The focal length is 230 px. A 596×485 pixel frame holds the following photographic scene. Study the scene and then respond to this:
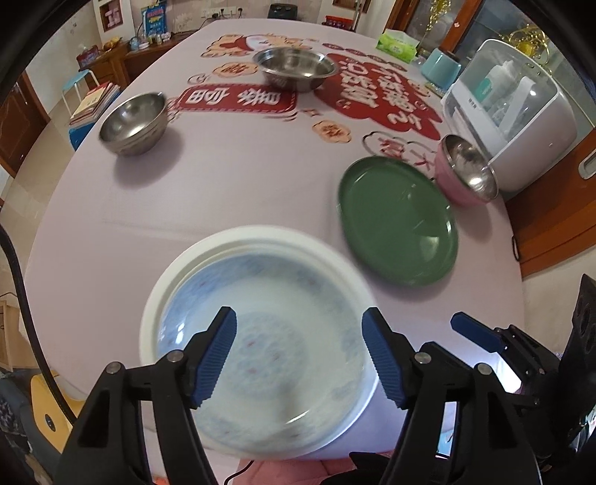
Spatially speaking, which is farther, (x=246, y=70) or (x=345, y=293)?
(x=246, y=70)

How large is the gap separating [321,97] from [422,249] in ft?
0.98

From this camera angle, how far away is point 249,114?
292 millimetres

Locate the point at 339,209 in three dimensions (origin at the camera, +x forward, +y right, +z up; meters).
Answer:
(0.241, 0.046, 0.047)

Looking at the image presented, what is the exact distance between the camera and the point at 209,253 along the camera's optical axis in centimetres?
20.0

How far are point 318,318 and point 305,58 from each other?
17.91 inches

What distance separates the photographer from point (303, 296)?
216mm

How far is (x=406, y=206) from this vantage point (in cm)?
26.7

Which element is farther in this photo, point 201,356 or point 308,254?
point 308,254

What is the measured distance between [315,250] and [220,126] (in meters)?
0.23

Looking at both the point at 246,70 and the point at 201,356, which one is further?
the point at 246,70

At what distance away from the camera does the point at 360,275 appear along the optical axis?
23.4cm

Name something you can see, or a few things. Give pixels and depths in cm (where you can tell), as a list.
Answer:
- clear lid (510, 123)
- teal container (441, 67)
- wide steel basin (294, 67): 33.8 cm
- green plate (399, 220): 25.9 cm
- green tissue pack (397, 45)
- table (242, 179): 25.2 cm

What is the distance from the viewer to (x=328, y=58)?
1.030 feet

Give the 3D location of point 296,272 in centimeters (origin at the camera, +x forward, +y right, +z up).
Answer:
(21.0, 0.0, -1.7)

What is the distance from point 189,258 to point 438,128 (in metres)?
0.51

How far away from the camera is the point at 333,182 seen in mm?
268

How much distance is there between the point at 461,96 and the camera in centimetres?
29.6
